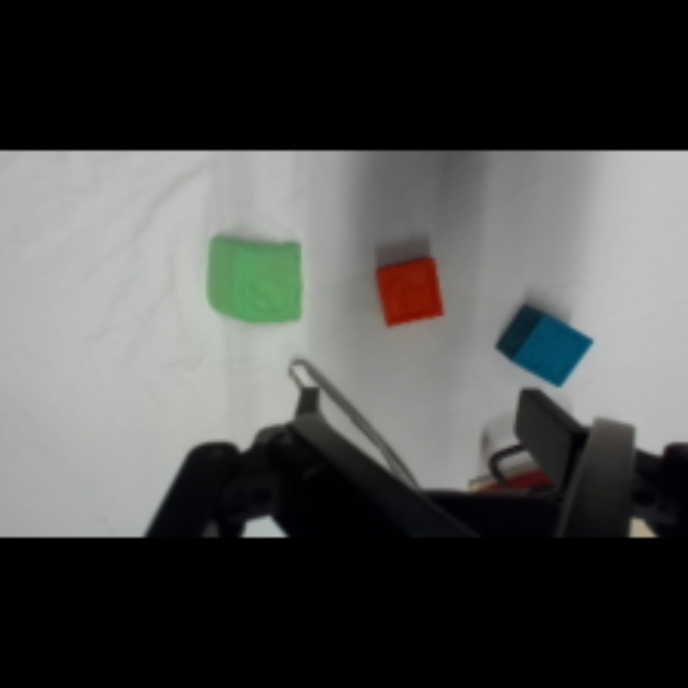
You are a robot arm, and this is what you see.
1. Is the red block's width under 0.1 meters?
yep
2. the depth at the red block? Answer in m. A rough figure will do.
0.36
